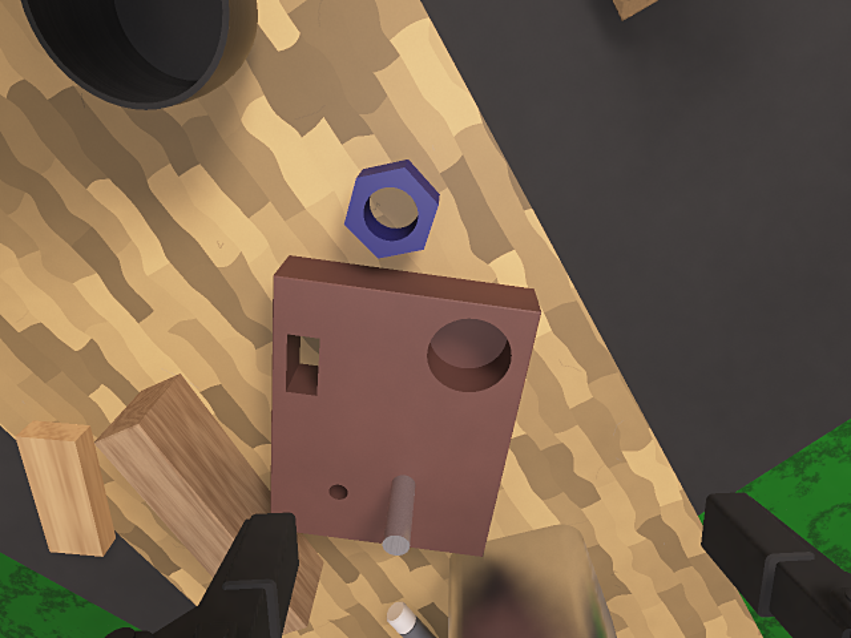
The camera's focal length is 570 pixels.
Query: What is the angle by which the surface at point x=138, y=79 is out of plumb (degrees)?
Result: 8°
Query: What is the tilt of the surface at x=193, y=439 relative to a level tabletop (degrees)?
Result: 90°
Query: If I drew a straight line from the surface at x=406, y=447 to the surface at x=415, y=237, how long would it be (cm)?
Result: 9.5 cm
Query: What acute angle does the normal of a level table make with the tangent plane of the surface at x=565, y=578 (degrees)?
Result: 0°
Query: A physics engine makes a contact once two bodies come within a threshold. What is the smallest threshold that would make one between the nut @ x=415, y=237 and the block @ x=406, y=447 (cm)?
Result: 1.0 cm
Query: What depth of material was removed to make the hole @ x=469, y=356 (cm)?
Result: 2.0 cm
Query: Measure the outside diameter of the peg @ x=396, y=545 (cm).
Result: 1.1 cm
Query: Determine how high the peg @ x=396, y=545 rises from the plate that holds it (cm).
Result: 3.6 cm
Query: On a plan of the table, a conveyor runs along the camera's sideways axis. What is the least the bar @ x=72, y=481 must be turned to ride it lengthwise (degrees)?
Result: 86°
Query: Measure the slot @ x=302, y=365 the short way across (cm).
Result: 1.3 cm
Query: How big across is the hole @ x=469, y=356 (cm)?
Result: 3.4 cm
